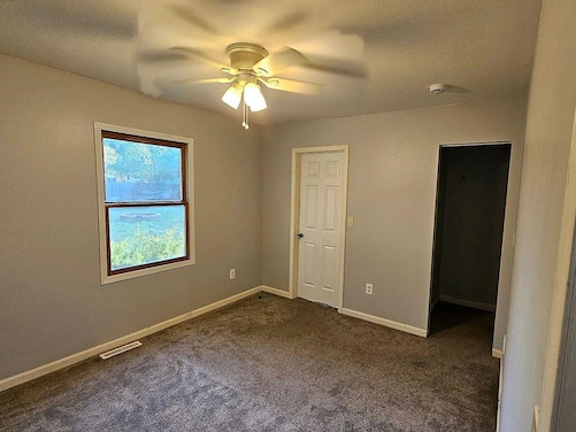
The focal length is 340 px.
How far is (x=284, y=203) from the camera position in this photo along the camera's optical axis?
14.8 feet

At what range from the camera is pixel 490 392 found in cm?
246

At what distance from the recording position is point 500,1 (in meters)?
1.51

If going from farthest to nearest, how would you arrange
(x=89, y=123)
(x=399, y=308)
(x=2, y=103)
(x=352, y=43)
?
(x=399, y=308) > (x=89, y=123) > (x=2, y=103) > (x=352, y=43)

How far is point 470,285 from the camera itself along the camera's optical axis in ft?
14.5

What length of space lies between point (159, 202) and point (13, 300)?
1.40m

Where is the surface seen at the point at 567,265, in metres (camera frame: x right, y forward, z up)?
(0.30, 0.35, -0.05)

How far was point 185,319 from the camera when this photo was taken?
12.3 ft

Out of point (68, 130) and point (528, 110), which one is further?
point (68, 130)

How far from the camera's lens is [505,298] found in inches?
116

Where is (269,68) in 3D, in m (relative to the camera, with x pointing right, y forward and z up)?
(-0.12, 2.32, 1.00)

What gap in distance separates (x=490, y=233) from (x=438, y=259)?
714 millimetres

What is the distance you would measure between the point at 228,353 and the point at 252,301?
134cm

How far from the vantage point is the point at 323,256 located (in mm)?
4301

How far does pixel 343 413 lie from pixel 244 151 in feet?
10.4

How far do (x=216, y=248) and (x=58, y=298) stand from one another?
1697 mm

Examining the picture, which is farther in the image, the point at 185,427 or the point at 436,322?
the point at 436,322

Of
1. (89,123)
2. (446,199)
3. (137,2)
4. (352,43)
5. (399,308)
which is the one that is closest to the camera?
(137,2)

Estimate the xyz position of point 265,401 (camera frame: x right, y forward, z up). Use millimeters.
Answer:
(-161, 2367, -1330)

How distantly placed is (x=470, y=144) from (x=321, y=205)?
1.79m

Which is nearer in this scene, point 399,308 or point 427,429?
point 427,429

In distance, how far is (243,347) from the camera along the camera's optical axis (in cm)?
315

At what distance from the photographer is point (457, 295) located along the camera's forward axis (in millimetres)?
4540
